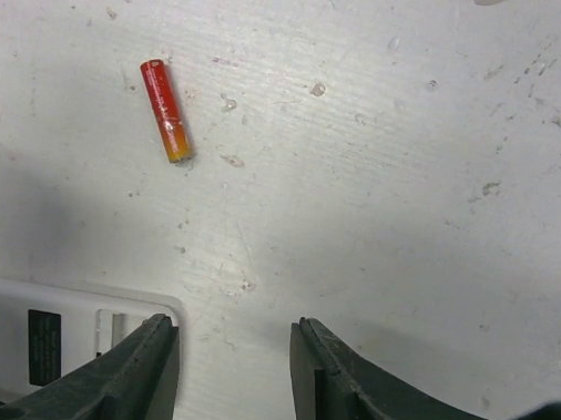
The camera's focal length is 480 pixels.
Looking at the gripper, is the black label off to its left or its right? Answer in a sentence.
In the photo, the black label is found to the left of the gripper.
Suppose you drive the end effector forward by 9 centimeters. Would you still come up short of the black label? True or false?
False.
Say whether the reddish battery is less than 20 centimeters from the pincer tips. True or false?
True.
